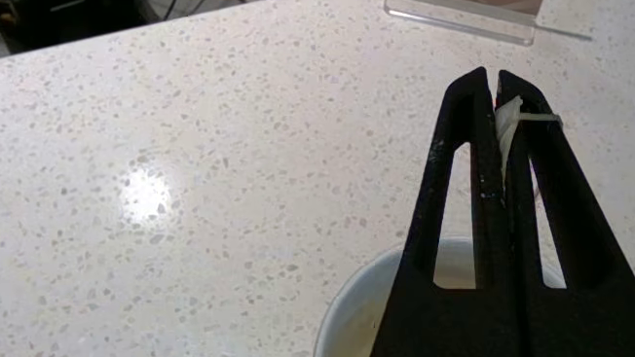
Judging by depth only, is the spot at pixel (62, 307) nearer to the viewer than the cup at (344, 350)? No
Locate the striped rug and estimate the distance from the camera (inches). Not in this picture
